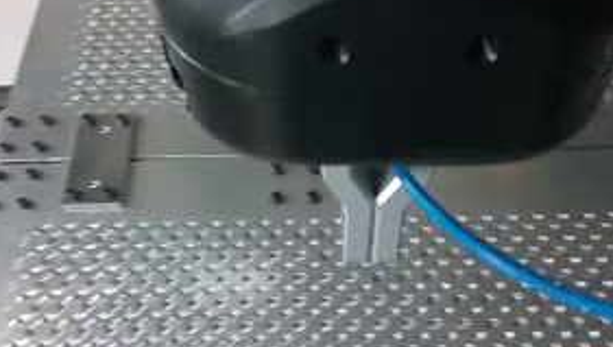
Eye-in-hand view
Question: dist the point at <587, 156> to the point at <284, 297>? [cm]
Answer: Just about 28.3 centimeters.

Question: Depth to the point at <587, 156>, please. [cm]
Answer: Somewhere near 55.8 centimeters.

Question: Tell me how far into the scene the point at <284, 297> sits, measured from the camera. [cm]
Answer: It's roughly 49.7 centimeters from the lens.

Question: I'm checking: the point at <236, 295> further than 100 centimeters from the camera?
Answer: no

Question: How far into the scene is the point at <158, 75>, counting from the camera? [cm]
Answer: 64.4 centimeters, roughly.

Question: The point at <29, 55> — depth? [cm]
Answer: Maybe 66.9 centimeters.

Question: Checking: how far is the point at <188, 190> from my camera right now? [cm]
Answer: 56.2 centimeters, roughly.

